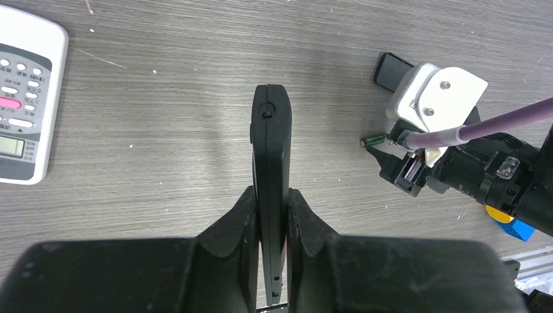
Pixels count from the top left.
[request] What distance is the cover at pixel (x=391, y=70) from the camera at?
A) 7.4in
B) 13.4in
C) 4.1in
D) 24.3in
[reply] B
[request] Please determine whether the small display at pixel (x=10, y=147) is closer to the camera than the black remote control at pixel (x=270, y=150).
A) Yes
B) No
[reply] B
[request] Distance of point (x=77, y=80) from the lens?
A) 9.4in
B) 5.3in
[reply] A
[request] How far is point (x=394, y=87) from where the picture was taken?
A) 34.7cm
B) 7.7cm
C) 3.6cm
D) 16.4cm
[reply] A
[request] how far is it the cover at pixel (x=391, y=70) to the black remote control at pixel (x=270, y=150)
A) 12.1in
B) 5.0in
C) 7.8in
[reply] A
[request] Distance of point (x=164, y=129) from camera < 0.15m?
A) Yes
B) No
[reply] B
